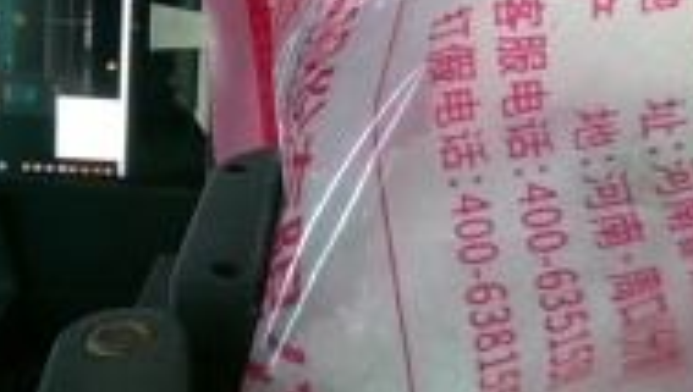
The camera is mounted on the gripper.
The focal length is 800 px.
The camera depth at the lit monitor at 38,12 is 205 centimeters.
In camera coordinates, the spot at 214,342 has a depth of 9 centimeters.
Depth-wise, of the spot at 119,64 and the spot at 166,38, the nearer is the spot at 166,38.
Straight-line distance, the spot at 119,64 to the lit monitor at 38,12: 23 centimeters.
